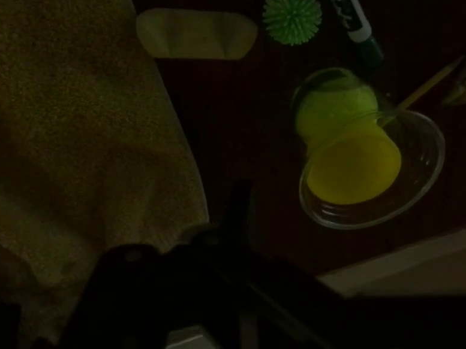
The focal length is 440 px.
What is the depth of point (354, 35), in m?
0.314
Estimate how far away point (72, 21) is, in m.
0.263
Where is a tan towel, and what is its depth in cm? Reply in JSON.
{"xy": [47, 152], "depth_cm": 30.6}
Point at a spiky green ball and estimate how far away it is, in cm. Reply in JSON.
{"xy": [292, 6], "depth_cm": 28.1}
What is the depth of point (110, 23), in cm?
27.1
